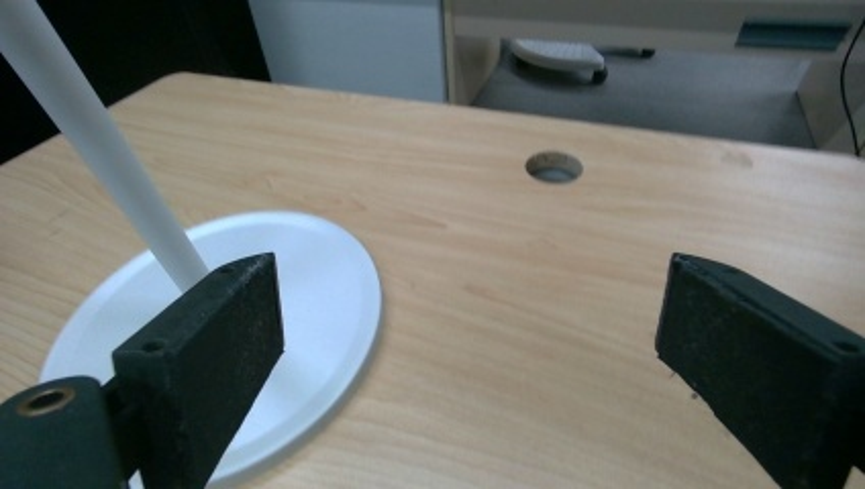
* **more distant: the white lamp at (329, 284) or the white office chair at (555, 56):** The white office chair.
